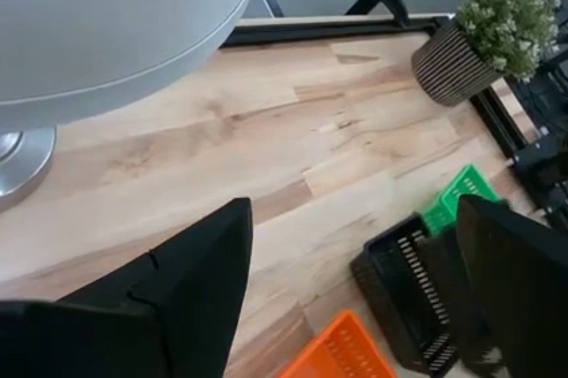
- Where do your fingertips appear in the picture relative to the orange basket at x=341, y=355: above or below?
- above
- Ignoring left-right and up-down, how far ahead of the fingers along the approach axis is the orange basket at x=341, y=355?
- 231 mm
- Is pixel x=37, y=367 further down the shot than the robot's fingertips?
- yes
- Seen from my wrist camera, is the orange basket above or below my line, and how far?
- 288 mm down
